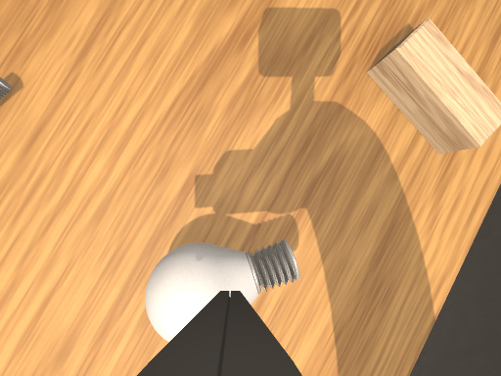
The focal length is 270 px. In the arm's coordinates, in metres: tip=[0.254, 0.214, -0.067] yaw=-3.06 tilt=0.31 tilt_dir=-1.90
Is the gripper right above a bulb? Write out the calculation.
Bulb: pixel (208, 275)
Where the gripper would land: (227, 273)
Gap right in the image ≈ -0.009 m
Gap up in the image ≈ 0.001 m
Image right, in the arm's axes = (cos(yaw), sin(yaw)) = (cos(-3.06), sin(-3.06)) = (-0.997, -0.082)
Image up, in the arm's axes = (-sin(yaw), cos(yaw)) = (0.082, -0.997)
Move = gap right × image right + gap up × image up = -0.009 × (-0.997, -0.082) + 0.001 × (0.082, -0.997) = (0.009, 0.000) m
Goal = tip + move = (0.254, 0.214) + (0.009, 0.000) = (0.263, 0.214) m
Distance to move = √(0.009² + 0.000²) = 0.009 m
Lined up (within 0.02 m)? 0.009 < 0.02, so yes
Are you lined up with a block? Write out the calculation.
Block: pixel (437, 90)
Where the gripper would land: (227, 273)
Gap right in the image ≈ 0.134 m
Gap up in the image ≈ 0.104 m
Image right, in the arm's axes = (cos(yaw), sin(yaw)) = (cos(-3.06), sin(-3.06)) = (-0.997, -0.082)
Image up, in the arm's axes = (-sin(yaw), cos(yaw)) = (0.082, -0.997)
Move = gap right × image right + gap up × image up = 0.134 × (-0.997, -0.082) + 0.104 × (0.082, -0.997) = (-0.125, -0.115) m
Goal = tip + move = (0.254, 0.214) + (-0.125, -0.115) = (0.129, 0.099) m
Distance to move = √((-0.125)² + (-0.115)²) = 0.170 m
Lined up (within 0.02 m)? 0.170 ≥ 0.02, so no
